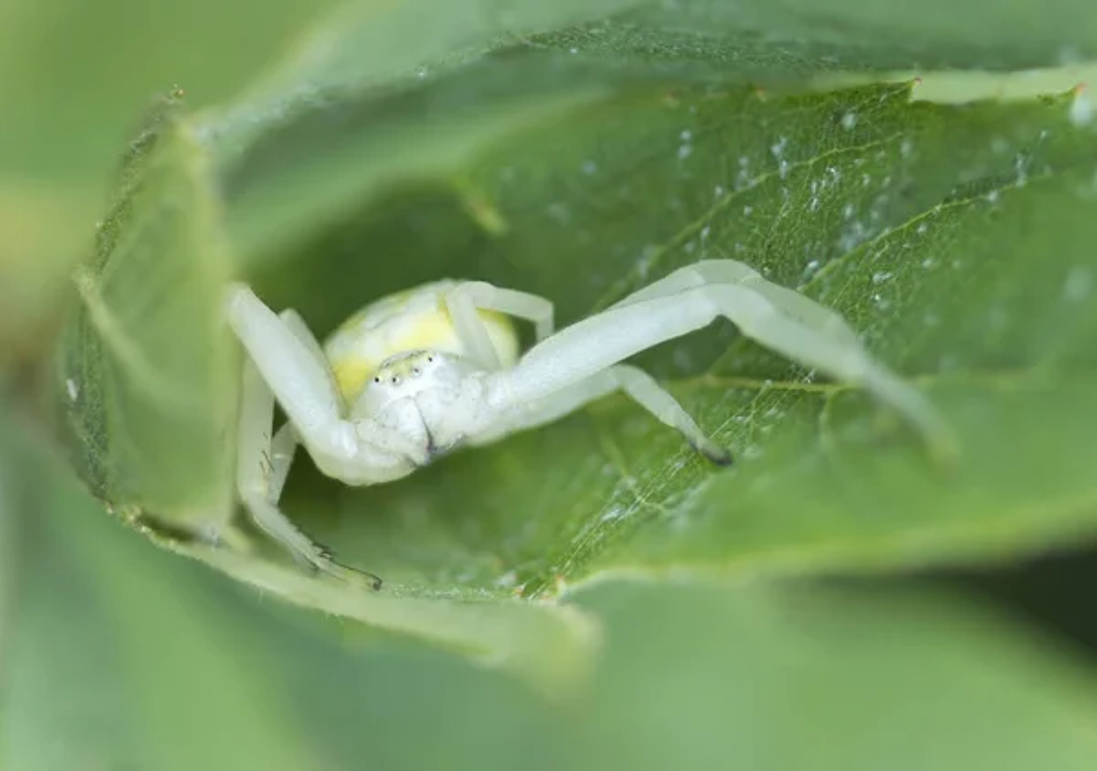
If you stretched a string from the point at (x=927, y=148) straight to the point at (x=52, y=0), how long would it be? A rough figure will do.
Answer: 1 inch
Need depth of the point at (x=52, y=0) from the camera.
[1] 3 inches [2] 4 inches
Answer: 1
Report the depth value at the point at (x=927, y=148).
[1] 1 inch [2] 2 inches
Answer: 2
